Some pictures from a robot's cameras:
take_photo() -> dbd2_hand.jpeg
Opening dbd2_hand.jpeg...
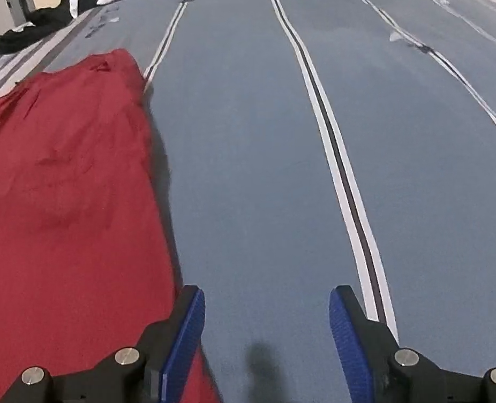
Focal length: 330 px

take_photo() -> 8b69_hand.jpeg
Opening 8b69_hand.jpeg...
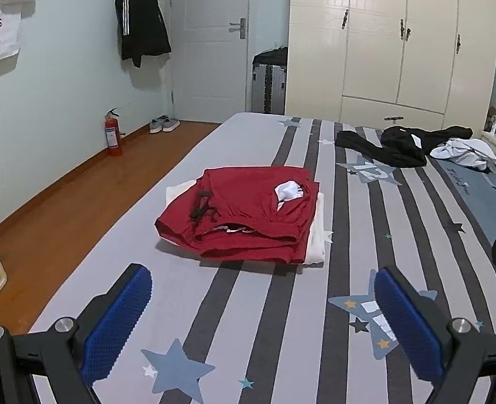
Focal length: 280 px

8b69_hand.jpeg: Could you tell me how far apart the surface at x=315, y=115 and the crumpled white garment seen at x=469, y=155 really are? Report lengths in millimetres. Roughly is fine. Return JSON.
{"value_mm": 1154}
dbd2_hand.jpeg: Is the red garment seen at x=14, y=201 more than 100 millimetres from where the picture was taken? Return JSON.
{"value": true}
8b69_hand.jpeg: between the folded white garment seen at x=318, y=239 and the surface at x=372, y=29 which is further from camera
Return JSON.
{"value": "surface at x=372, y=29"}
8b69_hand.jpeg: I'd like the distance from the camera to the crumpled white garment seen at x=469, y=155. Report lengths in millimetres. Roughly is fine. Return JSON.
{"value_mm": 879}
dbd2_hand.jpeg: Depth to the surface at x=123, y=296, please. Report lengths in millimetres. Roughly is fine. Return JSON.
{"value_mm": 171}
